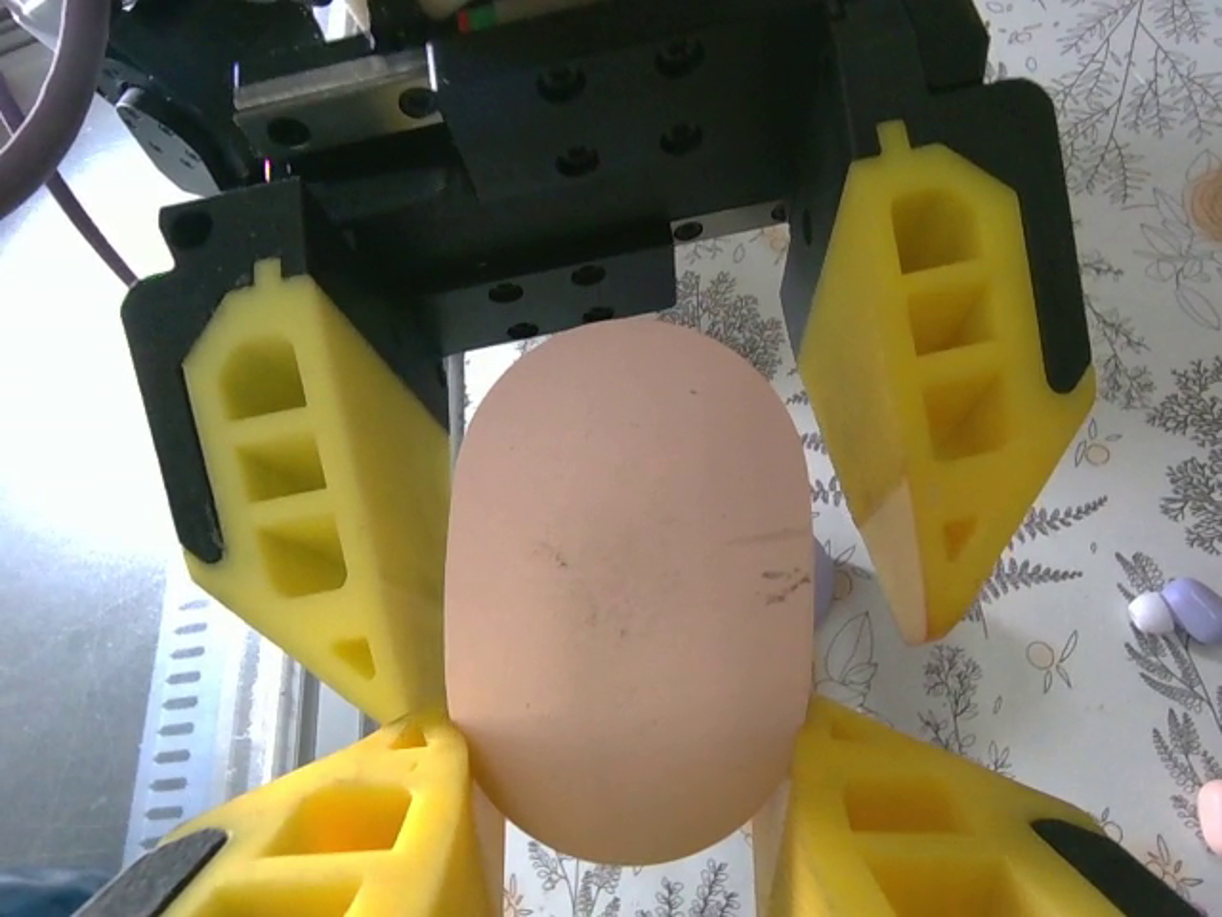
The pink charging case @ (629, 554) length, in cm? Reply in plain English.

The real-world length of the pink charging case @ (629, 554) comes to approximately 5.9 cm.

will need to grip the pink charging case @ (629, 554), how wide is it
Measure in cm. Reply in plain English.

To fit around the pink charging case @ (629, 554), the fingers should spread 4.0 cm.

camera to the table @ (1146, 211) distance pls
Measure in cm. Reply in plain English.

From where the picture was taken, the table @ (1146, 211) is about 28.5 cm away.

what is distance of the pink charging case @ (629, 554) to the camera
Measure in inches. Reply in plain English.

In this image, the depth of the pink charging case @ (629, 554) is roughly 3.1 in.

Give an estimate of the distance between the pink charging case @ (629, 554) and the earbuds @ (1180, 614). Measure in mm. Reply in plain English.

As the crow flies, the pink charging case @ (629, 554) to the earbuds @ (1180, 614) is 225 mm.

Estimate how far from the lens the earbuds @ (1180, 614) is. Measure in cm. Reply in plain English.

The distance from the camera to the earbuds @ (1180, 614) is 22.3 cm.

